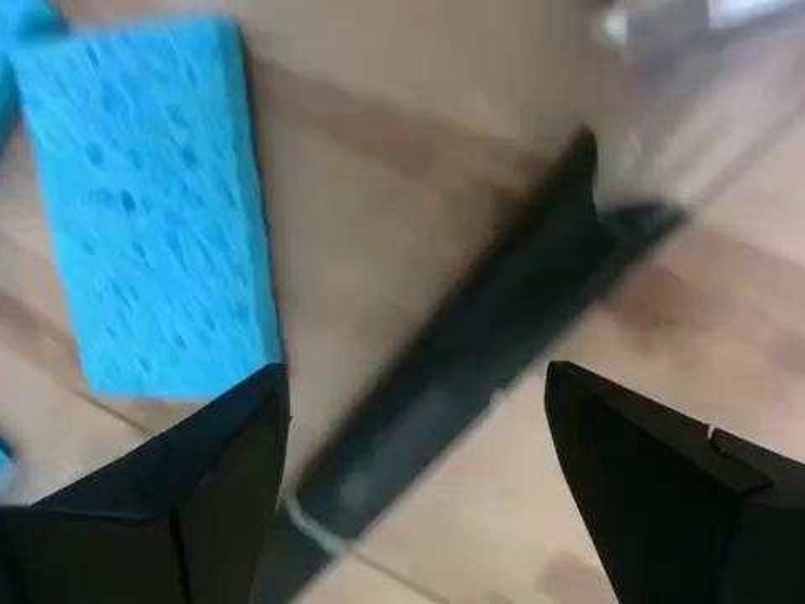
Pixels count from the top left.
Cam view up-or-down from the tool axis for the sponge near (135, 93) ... up
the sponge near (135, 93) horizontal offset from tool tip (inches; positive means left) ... 2.9
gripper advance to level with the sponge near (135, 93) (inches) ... 2.1
